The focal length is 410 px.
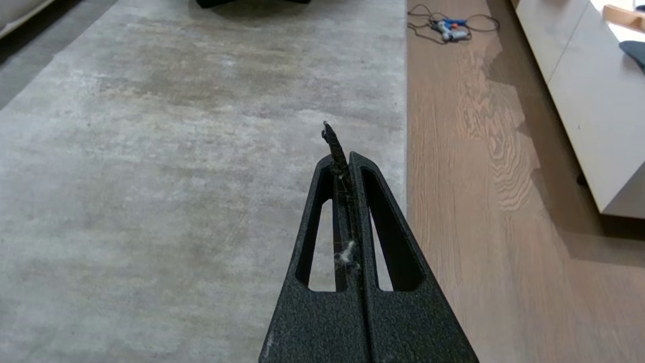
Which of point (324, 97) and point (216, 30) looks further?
point (216, 30)

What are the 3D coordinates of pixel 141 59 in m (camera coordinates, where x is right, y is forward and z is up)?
(-0.744, 1.669, 0.503)

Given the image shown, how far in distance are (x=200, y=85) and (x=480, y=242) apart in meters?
1.12

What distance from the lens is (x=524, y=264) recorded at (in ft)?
3.49

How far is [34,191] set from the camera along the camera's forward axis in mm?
1170

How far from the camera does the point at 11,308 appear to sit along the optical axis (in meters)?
0.93

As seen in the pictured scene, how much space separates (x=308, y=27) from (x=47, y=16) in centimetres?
123.2

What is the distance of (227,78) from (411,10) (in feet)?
3.37

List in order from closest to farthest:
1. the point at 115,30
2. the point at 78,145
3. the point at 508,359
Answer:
the point at 508,359 → the point at 78,145 → the point at 115,30

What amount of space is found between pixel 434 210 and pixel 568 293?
0.38 m

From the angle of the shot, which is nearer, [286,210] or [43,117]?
[286,210]

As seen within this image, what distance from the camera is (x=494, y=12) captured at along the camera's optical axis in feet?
6.71

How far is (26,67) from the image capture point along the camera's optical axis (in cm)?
159.7

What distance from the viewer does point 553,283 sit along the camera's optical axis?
1027 mm

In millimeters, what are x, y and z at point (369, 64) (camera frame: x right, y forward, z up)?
(191, 1691, 478)

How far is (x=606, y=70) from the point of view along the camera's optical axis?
107.9 centimetres

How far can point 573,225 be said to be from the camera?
1.16 m

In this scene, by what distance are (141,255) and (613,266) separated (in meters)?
1.21

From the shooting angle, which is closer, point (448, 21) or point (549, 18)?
point (549, 18)

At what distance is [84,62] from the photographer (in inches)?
64.55

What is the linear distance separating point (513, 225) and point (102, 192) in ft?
3.86

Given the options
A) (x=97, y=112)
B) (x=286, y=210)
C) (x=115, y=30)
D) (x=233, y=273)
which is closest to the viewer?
(x=233, y=273)

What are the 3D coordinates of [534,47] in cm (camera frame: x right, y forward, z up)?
(80.6, 158.8, 51.0)
